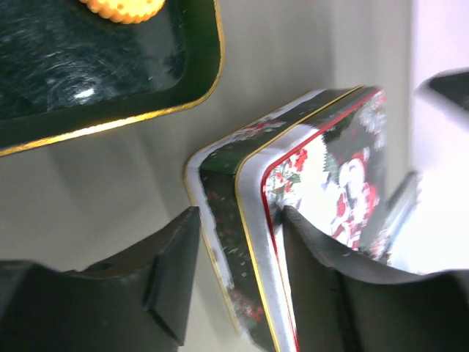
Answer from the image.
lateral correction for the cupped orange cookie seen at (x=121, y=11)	Left.
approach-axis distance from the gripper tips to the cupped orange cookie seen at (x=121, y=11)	5.1 cm.
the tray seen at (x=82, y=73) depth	12.5 cm.
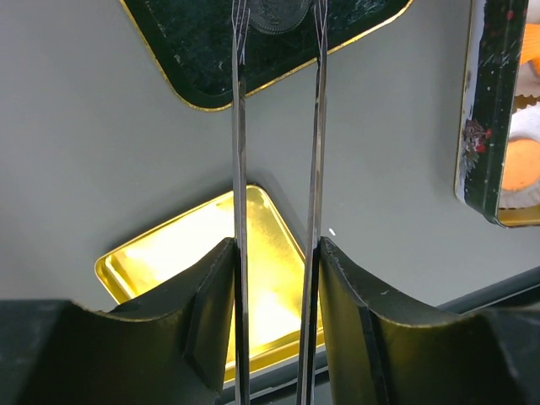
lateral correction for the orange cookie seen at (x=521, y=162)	Right.
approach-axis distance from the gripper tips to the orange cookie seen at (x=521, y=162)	10.7 cm.
